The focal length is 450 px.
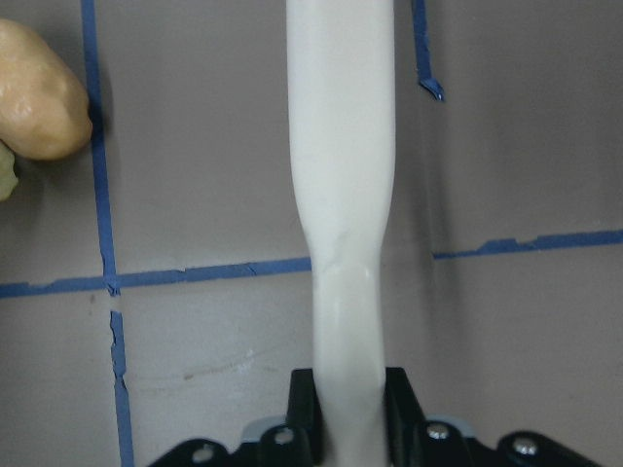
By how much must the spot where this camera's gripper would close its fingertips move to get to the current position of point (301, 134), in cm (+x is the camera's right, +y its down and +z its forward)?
(-1.6, -9.3, 0.3)

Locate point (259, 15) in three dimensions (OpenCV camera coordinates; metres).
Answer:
(-0.039, -0.158, 0.327)

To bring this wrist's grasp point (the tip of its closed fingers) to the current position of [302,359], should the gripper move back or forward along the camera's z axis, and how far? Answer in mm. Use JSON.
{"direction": "forward", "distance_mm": 165}

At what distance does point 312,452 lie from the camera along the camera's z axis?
12.4cm

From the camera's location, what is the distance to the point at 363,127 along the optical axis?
0.522 ft

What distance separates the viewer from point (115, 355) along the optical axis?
1.078ft

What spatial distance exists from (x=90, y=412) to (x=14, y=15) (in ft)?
0.973

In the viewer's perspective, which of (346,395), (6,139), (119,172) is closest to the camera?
(346,395)

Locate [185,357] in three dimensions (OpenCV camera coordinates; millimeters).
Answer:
(-92, 90, 327)

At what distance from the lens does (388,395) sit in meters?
0.143

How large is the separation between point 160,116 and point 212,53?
0.193 feet

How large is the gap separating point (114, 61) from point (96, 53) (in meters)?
0.014

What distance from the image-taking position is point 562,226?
32.3cm

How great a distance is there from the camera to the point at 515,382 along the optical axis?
32.3cm

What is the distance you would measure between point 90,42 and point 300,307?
0.807 feet

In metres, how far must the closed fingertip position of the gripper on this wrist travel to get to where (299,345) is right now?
0.169

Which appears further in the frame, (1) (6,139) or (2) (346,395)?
(1) (6,139)

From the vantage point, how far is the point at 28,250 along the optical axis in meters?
0.330

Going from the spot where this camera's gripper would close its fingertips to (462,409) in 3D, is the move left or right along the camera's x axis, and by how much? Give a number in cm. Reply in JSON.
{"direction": "right", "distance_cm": 9.5}

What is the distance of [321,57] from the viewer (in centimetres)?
15.9

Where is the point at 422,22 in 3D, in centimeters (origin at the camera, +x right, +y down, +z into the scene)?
(7.8, -15.1, 32.4)

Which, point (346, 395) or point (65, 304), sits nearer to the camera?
point (346, 395)

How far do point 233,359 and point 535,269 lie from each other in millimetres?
226

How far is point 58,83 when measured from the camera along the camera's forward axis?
281mm

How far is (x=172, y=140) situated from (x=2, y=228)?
5.56 inches

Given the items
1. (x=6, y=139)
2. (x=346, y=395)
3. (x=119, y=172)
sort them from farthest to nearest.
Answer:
(x=119, y=172) → (x=6, y=139) → (x=346, y=395)
